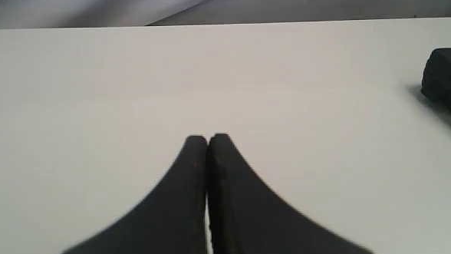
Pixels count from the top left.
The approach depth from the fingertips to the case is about 31.6 cm.
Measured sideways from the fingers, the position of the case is 27.3 cm right.
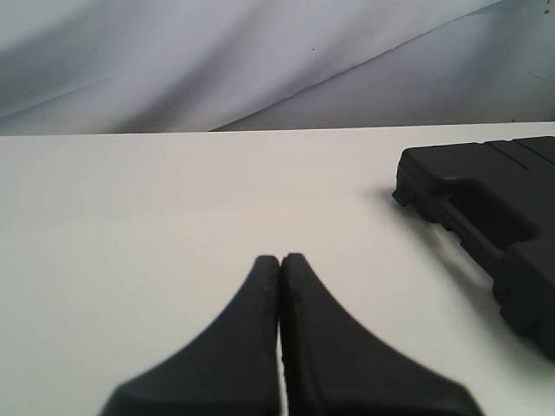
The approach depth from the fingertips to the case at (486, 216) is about 28.7 cm.
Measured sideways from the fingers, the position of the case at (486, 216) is 20.5 cm right.
